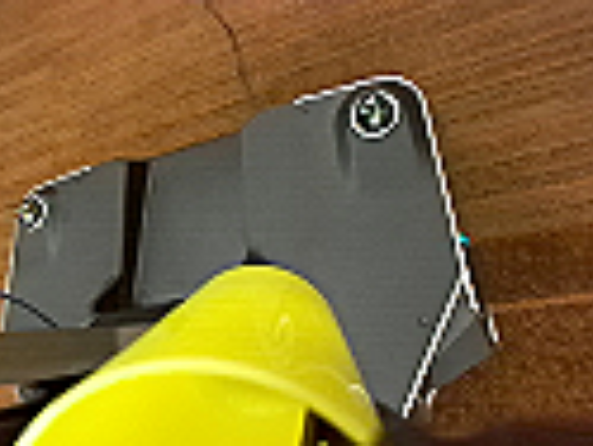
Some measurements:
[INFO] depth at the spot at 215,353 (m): 0.10
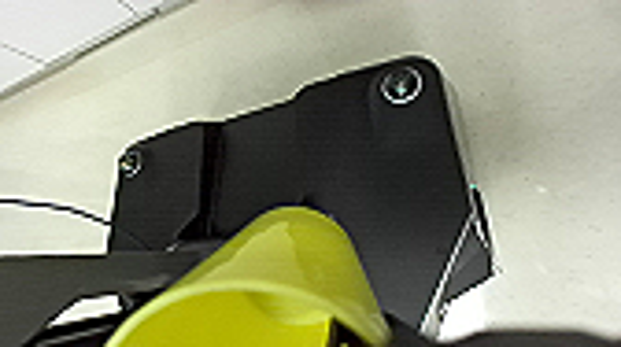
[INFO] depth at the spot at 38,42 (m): 1.16
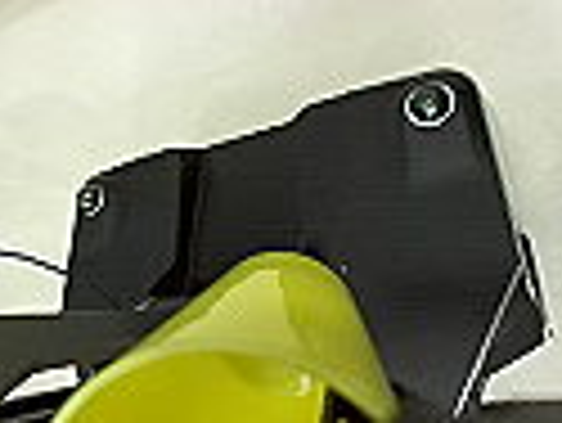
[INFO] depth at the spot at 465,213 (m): 0.41
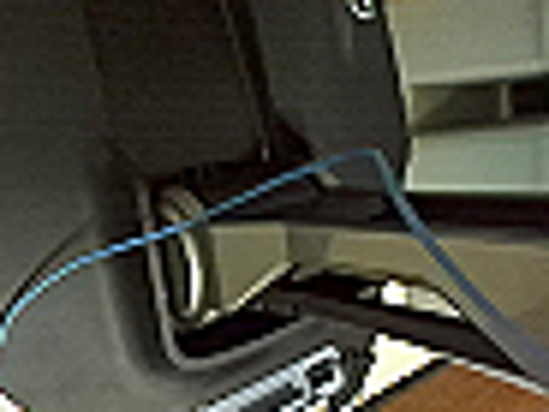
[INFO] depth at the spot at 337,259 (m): 0.35
